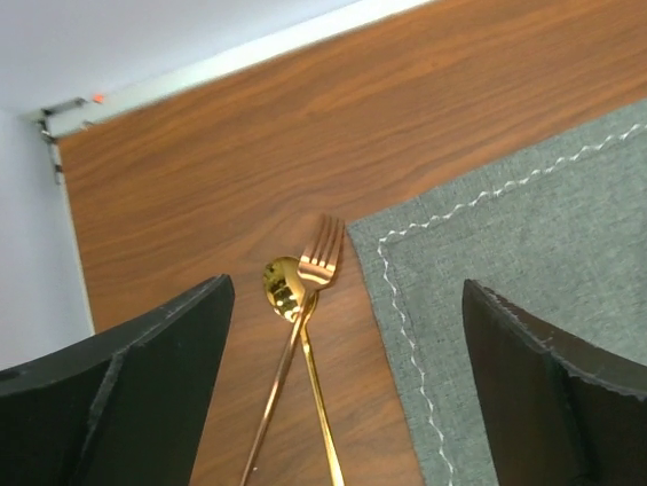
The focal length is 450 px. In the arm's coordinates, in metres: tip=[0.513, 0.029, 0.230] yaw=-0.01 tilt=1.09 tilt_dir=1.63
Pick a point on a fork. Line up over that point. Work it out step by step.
Fork: pixel (318, 263)
Where the gripper would land: (387, 310)
Offset right in the image ≈ -0.051 m
Offset up in the image ≈ 0.034 m
Image right, in the arm's axes = (cos(yaw), sin(yaw)) = (cos(-0.01), sin(-0.01)) = (1.000, -0.010)
Image up, in the arm's axes = (-sin(yaw), cos(yaw)) = (0.010, 1.000)
Move = offset right · image right + offset up · image up = -0.051 · (1.000, -0.010) + 0.034 · (0.010, 1.000) = (-0.051, 0.035) m
Goal = tip + move = (0.513, 0.029) + (-0.051, 0.035) = (0.462, 0.064) m
Distance to move = √((-0.051)² + 0.035²) = 0.062 m
Lined up already (within 0.02 m)? 0.062 ≥ 0.02, so no
